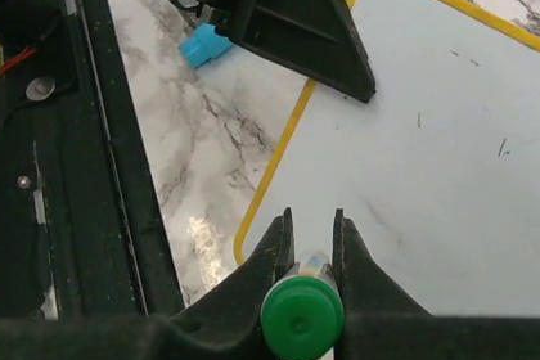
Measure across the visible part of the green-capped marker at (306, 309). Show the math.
Actual span ~ 1.2 cm
Edges: (261, 324), (340, 299)
Span in the image = sqrt((340 - 261)**2 + (324 - 299)**2) = 83 px
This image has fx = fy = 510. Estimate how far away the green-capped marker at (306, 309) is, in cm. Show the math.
Distance from the camera = focal length * actual span / span in the image = 510 * 1.2 / 83 = 7.4 cm
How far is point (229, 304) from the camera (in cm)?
8.6
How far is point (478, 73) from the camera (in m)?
0.250
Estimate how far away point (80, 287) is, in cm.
40.0
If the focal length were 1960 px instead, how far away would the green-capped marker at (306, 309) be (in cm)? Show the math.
Distance from the camera = focal length * actual span / span in the image = 1960 * 1.2 / 83 = 28.3 cm
